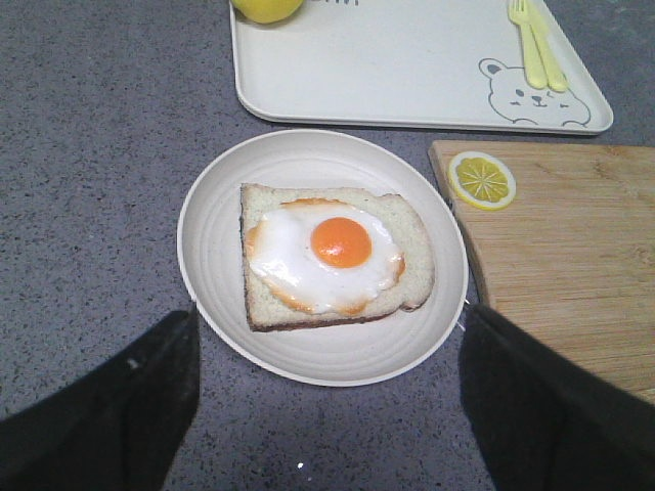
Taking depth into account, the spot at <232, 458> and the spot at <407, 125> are 30.0 centimetres apart.
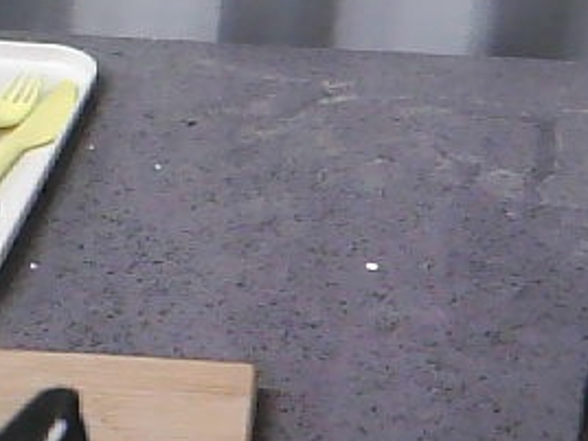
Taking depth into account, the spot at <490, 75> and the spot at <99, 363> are 36.8 centimetres apart.
